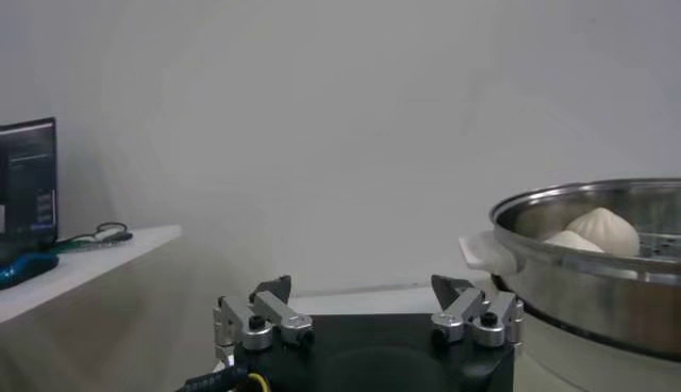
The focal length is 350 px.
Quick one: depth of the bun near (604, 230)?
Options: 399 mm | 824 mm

399 mm

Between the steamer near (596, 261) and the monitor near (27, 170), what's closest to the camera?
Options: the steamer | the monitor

the steamer

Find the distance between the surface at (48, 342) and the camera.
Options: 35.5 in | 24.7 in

35.5 in

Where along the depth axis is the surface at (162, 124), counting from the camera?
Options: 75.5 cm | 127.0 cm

75.5 cm

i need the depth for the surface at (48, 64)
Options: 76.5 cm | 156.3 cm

76.5 cm

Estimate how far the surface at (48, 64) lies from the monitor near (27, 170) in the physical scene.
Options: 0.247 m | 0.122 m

0.247 m

